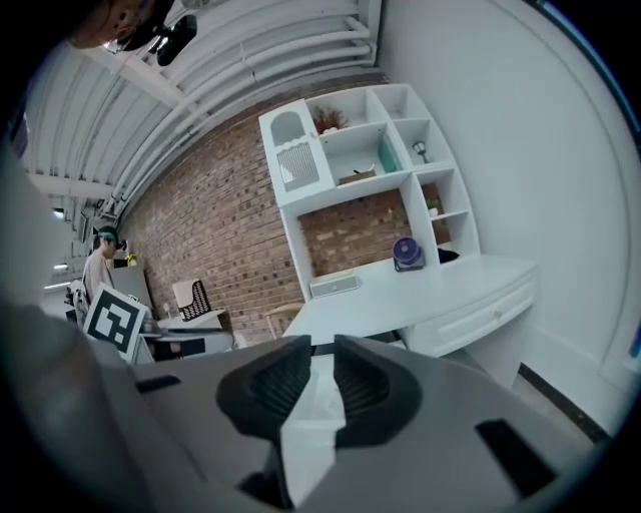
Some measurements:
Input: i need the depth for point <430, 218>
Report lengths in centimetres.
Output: 64.0
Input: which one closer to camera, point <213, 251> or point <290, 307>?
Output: point <290, 307>
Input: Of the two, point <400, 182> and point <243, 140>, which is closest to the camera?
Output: point <400, 182>
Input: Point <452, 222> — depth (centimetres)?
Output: 77.2
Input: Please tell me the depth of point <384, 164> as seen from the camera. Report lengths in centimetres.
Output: 82.8
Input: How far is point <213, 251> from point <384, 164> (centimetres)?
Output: 145.0
